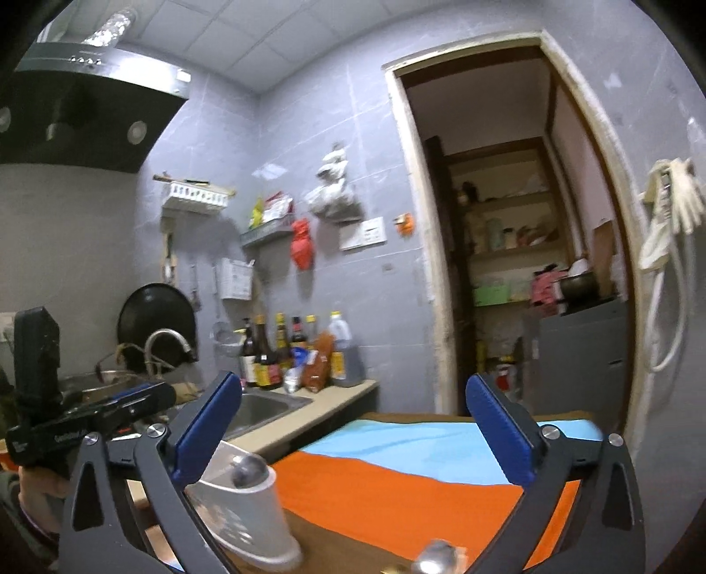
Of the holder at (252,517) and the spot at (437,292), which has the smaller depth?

The holder at (252,517)

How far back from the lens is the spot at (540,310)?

About 46.6 in

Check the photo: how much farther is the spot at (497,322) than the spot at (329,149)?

About 31.4 in

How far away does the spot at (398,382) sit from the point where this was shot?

About 34.1 in

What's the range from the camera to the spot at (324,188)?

About 35.5 in

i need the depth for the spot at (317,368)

About 33.9 in

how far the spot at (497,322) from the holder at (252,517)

About 78.4 in

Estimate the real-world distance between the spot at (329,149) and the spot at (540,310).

About 50.9 in

